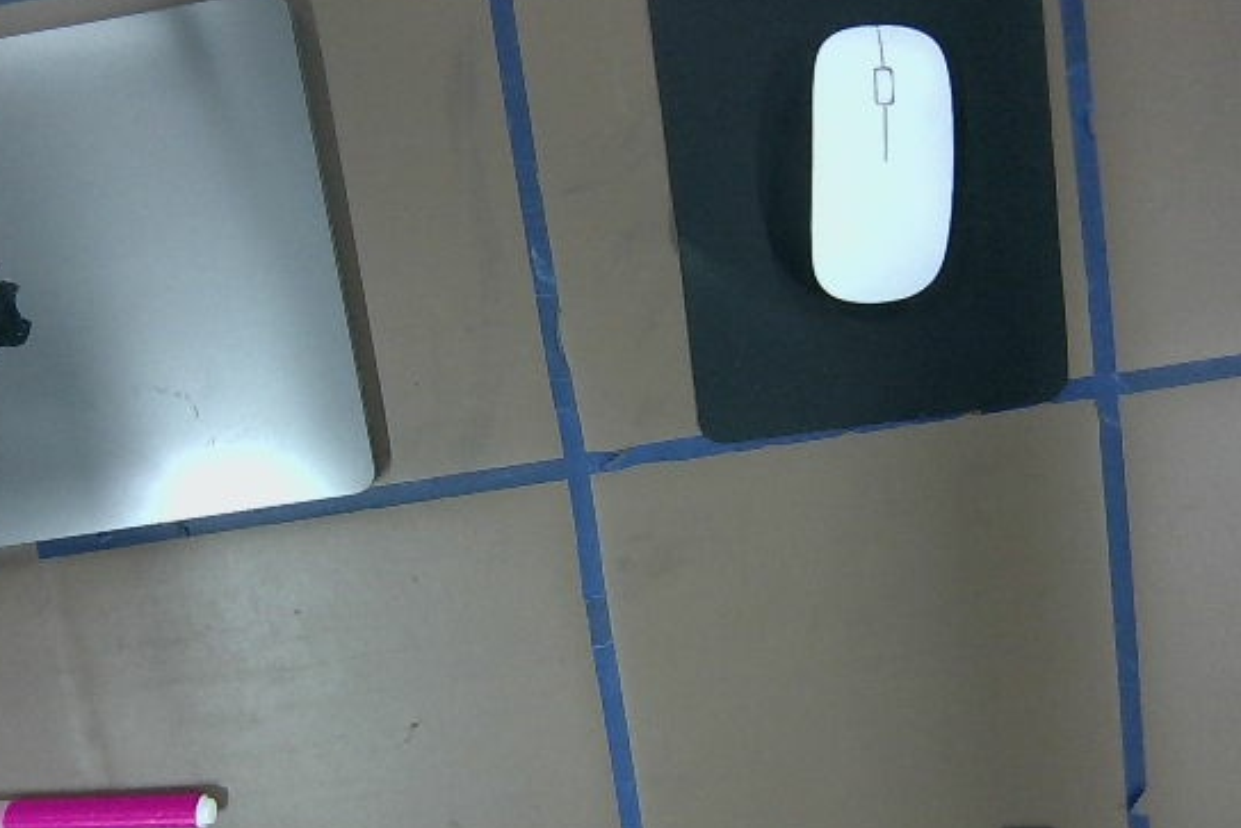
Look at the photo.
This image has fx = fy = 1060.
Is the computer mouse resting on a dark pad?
Yes, the mouse is sitting on a dark pad.

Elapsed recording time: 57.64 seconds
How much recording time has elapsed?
57.64 seconds

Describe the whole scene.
A brown surface is divided into sections by strips of blue tape. A white computer mouse sits on a dark pad near the top, and part of a silver laptop is at the left. The end of a bright pink pen or marker with a white tip shows at the bottom left.

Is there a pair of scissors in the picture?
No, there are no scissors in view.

the mouse at 881,165, width
I need it in cm.
5.8

